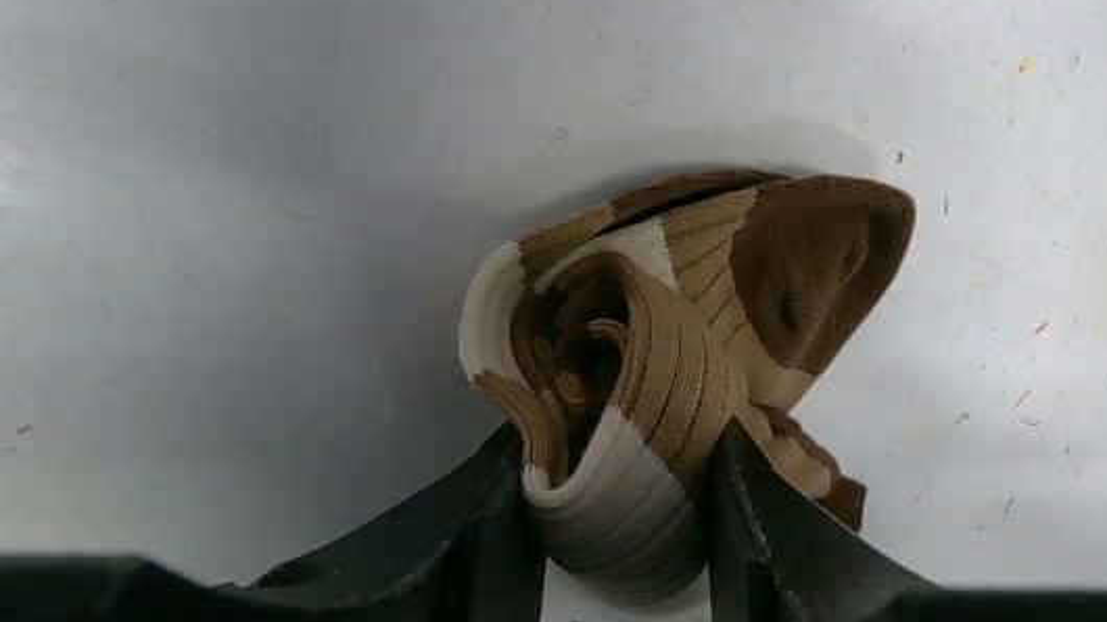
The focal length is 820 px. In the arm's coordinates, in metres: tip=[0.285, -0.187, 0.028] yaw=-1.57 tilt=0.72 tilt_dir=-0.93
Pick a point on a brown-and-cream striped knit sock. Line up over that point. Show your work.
Brown-and-cream striped knit sock: at (684, 307)
Where the gripper would land: (576, 376)
Offset right in the image ≈ 0.008 m
Offset up in the image ≈ 0.024 m
Image right, in the arm's axes = (cos(yaw), sin(yaw)) = (cos(-1.57), sin(-1.57)) = (0.001, -1.000)
Image up, in the arm's axes = (-sin(yaw), cos(yaw)) = (1.000, 0.001)
Move = offset right · image right + offset up · image up = 0.008 · (0.001, -1.000) + 0.024 · (1.000, 0.001) = (0.024, -0.008) m
New position = tip + move = (0.285, -0.187) + (0.024, -0.008) = (0.309, -0.195) m
Distance to move = √(0.024² + (-0.008)²) = 0.025 m
Lined up to begin with (within 0.02 m)? 0.025 ≥ 0.02, so no
